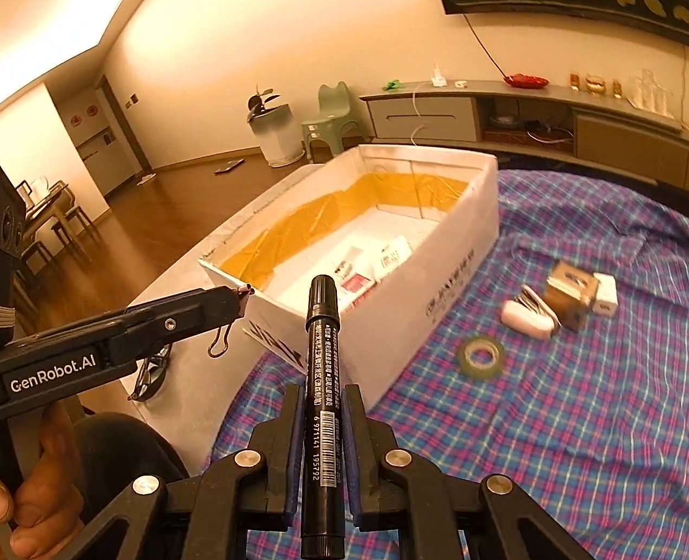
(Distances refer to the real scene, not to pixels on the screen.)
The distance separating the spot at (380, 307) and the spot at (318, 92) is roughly 7 feet.
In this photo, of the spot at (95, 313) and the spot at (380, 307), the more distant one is the spot at (95, 313).
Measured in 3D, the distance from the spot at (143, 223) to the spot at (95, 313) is 4 feet.
